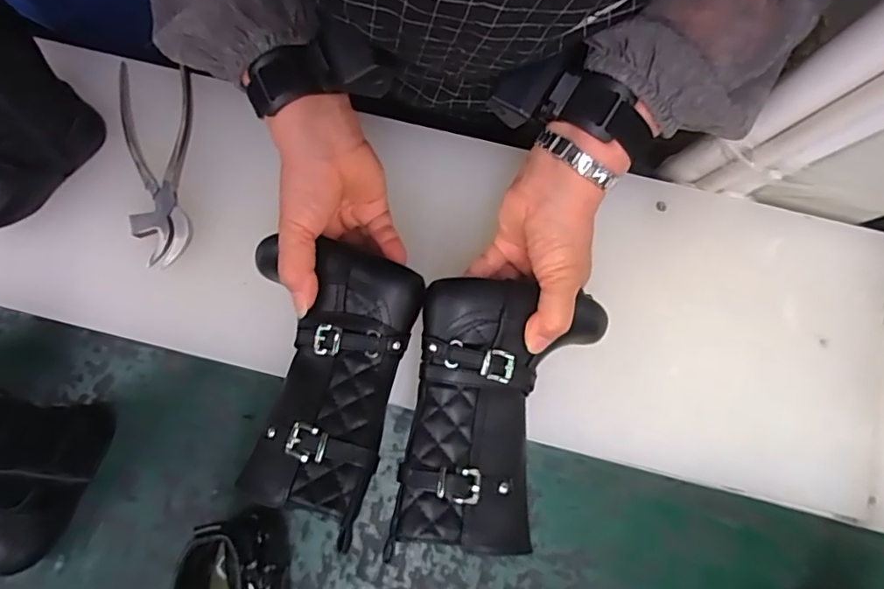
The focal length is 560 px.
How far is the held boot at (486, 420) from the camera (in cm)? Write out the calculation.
Edges: (524, 279), (481, 552)
Physical size across the view ≈ 17.9 cm
Apparent size = √((524 - 481)² + (552 - 279)²) = 276 px
Depth = focal length · physical size / apparent size = 560 · 17.9 / 276 = 36.3 cm
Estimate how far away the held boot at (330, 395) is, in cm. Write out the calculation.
Edges: (377, 255), (292, 505)
Physical size across the view ≈ 17.5 cm
Apparent size = √((377 - 292)² + (505 - 255)²) = 264 px
Depth = focal length · physical size / apparent size = 560 · 17.5 / 264 = 37.1 cm
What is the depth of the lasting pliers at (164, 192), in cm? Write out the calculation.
Edges: (180, 66), (187, 245)
Physical size across the view ≈ 15.8 cm
Apparent size = √((187 - 180)² + (245 - 66)²) = 179 px
Depth = focal length · physical size / apparent size = 560 · 15.8 / 179 = 49.4 cm
